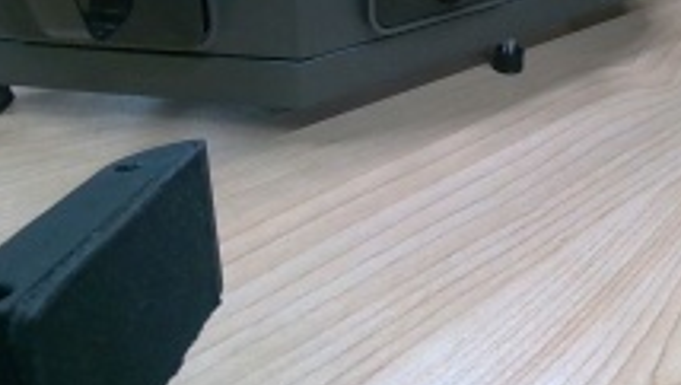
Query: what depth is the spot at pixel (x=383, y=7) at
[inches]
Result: 11.3
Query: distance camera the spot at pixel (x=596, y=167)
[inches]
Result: 11.5
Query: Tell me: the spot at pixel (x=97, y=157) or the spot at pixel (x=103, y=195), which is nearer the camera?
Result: spot at pixel (x=103, y=195)
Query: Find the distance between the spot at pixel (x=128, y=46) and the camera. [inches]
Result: 11.4
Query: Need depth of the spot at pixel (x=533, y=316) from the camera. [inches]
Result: 8.8
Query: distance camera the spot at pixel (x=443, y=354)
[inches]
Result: 8.3
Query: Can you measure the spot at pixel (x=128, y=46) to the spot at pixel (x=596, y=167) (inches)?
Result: 7.9
